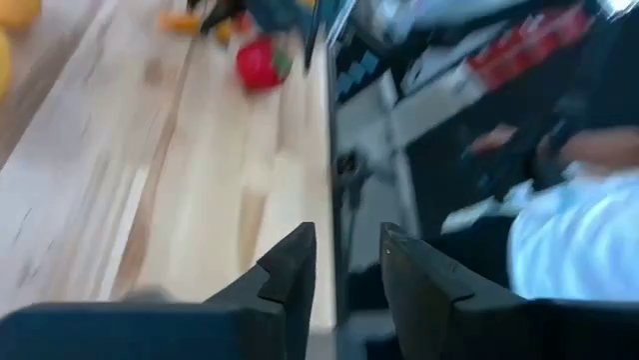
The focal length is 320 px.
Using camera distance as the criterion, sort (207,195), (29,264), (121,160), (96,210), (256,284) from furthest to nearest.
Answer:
(207,195) → (121,160) → (96,210) → (29,264) → (256,284)

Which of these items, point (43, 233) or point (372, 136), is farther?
point (372, 136)

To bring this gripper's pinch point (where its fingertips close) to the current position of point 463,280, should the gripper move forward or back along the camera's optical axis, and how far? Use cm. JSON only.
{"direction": "back", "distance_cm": 4.3}

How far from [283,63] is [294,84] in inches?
4.13

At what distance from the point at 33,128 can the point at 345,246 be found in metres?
0.335

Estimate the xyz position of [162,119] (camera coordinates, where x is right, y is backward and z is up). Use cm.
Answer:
(-15.8, -31.9, 6.2)

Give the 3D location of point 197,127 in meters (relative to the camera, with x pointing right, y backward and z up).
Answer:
(-0.132, -0.343, 0.059)

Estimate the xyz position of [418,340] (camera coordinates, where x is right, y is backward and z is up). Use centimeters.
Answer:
(2.3, -7.5, -3.7)

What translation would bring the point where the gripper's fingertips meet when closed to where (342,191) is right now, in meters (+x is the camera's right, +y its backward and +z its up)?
(0.019, -0.337, 0.007)

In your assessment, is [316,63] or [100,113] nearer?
[100,113]

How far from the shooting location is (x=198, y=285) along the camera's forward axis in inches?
10.96

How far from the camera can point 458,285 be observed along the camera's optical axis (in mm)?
64

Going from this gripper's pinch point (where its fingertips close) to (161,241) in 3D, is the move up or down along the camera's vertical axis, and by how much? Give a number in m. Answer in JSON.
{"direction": "down", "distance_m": 0.031}

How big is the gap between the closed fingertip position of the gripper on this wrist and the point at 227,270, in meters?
0.225

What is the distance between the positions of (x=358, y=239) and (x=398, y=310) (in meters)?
0.369

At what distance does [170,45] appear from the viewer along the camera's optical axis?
1.185ft

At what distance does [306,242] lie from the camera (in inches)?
3.44

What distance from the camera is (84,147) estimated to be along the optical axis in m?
0.260

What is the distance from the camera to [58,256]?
0.221m

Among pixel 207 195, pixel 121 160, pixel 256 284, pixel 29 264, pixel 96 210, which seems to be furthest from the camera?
pixel 207 195

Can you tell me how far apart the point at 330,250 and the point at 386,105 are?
2.534 m

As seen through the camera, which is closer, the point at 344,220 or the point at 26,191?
the point at 26,191

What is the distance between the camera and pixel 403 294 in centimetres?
8.2

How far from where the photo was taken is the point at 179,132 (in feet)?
1.067

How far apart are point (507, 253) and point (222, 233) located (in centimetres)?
55.0

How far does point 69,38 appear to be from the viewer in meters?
0.287

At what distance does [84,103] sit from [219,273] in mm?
187
